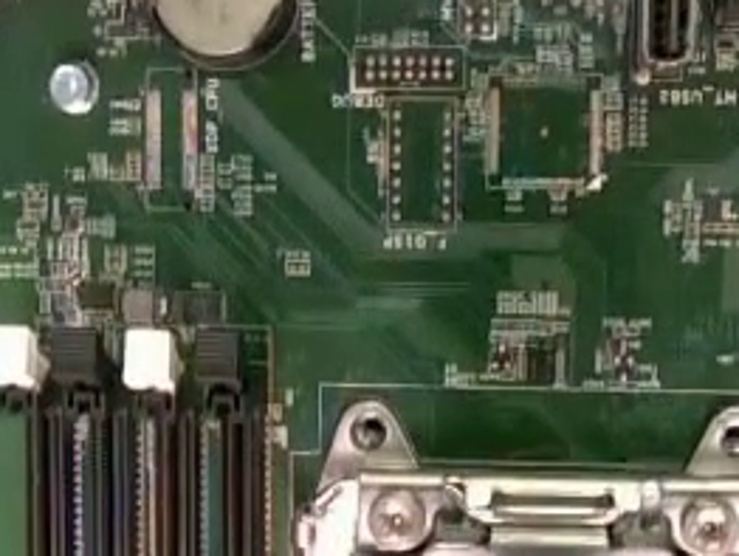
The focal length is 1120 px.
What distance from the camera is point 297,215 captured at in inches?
6.79

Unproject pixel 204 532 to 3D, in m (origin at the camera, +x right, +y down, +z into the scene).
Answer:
(-0.025, 0.039, 0.173)

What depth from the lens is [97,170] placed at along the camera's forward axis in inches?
6.94

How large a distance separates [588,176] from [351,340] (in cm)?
4.4

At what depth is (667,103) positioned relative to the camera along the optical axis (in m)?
0.165

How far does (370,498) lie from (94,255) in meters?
0.057

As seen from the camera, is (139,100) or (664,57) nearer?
(664,57)

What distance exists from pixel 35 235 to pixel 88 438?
33mm

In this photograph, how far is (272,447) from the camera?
0.570 ft

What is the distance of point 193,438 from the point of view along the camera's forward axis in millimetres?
170

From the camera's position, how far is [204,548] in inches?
6.83

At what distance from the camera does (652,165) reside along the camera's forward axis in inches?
6.52

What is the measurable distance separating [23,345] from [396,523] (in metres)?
0.059

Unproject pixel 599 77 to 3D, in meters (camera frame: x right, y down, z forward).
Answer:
(0.034, -0.030, 0.166)

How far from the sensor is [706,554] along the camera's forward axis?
160 mm

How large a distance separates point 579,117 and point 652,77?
0.012 m

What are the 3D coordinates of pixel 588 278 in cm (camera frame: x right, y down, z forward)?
(3.3, 0.0, 16.7)

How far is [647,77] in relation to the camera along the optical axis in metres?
0.165

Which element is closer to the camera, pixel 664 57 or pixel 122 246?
pixel 664 57

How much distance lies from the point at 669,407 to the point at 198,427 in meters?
0.072
